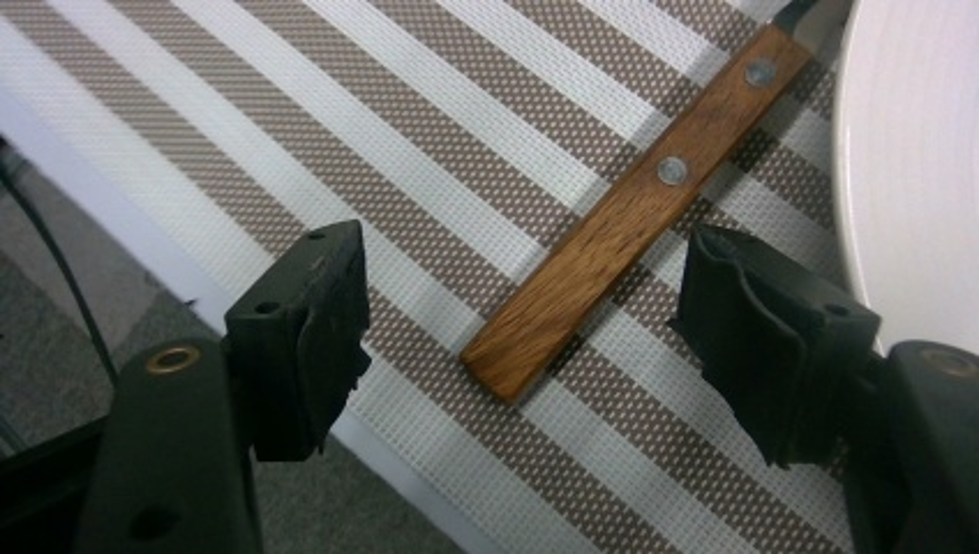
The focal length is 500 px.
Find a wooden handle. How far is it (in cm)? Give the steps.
Position in the image: (527, 331)
Endpoints: (613, 189), (661, 232)
Span in the image = √((661 - 613)² + (232 - 189)²) = 64 px
True span ≈ 1.3 cm
Depth = focal length · true span / span in the image = 500 · 1.3 / 64 = 10.2 cm
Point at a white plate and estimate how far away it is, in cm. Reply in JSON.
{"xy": [906, 125], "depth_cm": 9.0}
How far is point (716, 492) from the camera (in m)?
0.11
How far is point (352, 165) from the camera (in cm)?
13.1
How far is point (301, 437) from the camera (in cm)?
7.3
